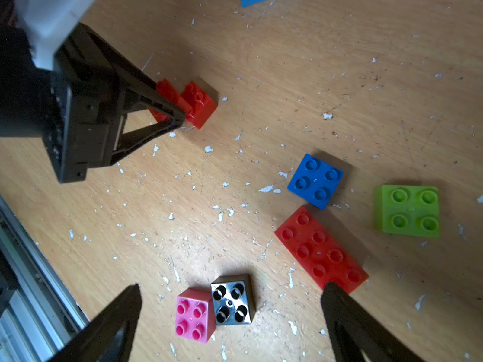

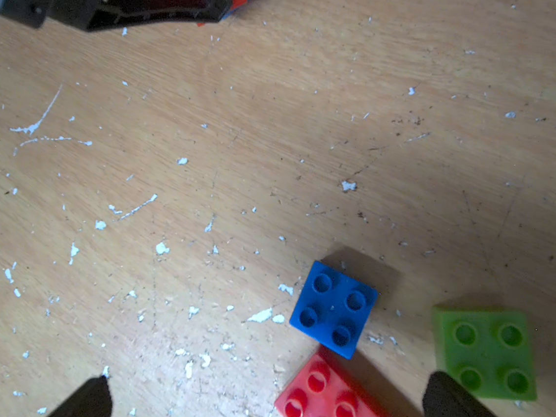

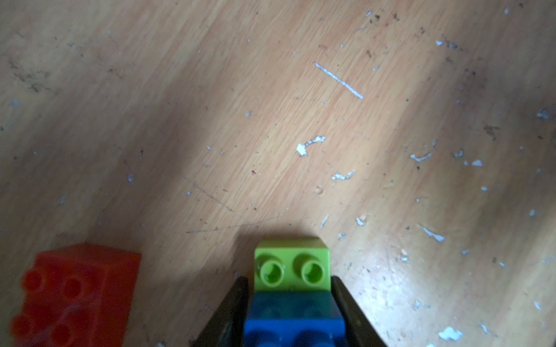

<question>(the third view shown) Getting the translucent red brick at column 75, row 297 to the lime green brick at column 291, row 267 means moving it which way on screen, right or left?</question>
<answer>Right</answer>
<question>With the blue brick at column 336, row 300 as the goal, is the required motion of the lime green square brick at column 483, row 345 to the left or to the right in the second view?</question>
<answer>Left</answer>
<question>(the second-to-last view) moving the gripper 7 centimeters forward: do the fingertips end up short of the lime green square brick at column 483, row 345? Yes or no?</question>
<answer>No</answer>
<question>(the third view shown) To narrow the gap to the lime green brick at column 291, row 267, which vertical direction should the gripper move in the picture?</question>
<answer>Up</answer>
